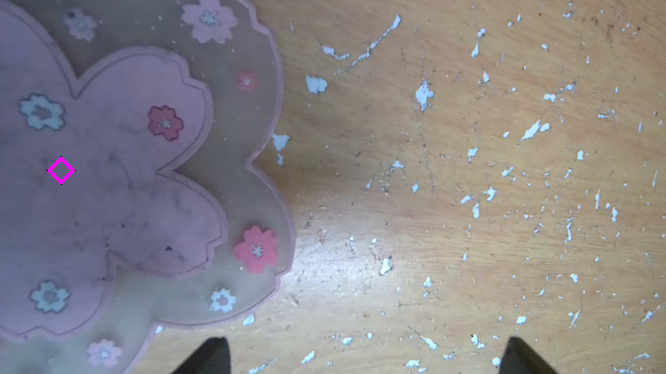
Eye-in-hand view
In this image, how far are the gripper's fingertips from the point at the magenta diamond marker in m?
0.106 metres
